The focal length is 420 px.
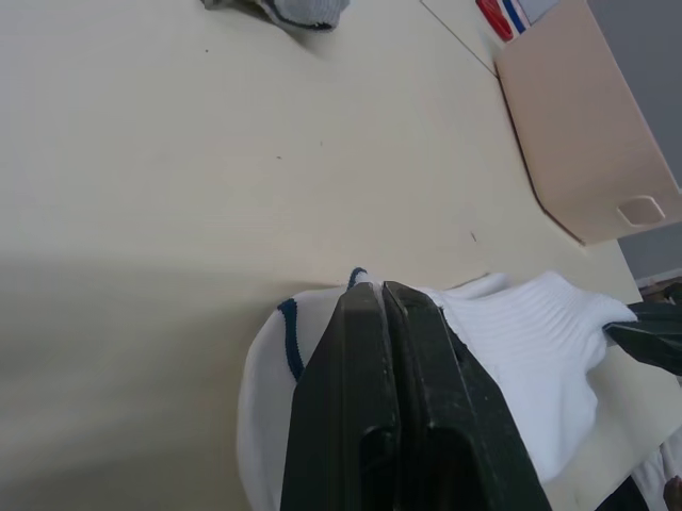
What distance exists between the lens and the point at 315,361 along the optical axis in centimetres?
7.0

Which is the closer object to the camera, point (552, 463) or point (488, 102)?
point (552, 463)

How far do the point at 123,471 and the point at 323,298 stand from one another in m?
0.071

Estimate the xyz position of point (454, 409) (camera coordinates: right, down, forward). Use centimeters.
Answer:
(1.6, 2.1, 5.8)

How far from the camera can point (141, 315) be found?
0.351 feet

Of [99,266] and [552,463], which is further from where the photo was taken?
[552,463]

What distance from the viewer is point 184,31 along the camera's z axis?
0.496 ft

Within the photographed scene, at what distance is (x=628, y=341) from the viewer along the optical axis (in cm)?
21.2

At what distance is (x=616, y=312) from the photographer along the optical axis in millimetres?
213

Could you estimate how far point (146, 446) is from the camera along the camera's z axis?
9.6 centimetres

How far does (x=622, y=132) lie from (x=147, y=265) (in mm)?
378

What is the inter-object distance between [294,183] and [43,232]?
87 millimetres

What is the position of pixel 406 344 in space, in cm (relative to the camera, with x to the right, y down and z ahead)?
(1.1, 1.5, 6.8)

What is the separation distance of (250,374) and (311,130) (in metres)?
0.114

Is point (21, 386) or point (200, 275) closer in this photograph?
point (21, 386)

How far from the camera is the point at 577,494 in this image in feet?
0.747

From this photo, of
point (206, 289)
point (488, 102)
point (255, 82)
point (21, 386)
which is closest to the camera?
point (21, 386)

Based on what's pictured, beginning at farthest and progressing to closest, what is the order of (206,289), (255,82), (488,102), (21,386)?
(488,102) > (255,82) > (206,289) > (21,386)

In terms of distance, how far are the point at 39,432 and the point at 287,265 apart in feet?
0.265

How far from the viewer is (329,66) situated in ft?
0.701

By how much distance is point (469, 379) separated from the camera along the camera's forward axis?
0.065m

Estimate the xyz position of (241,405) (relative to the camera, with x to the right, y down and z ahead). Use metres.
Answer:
(-0.026, 0.039, 0.107)

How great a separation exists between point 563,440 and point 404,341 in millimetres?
146
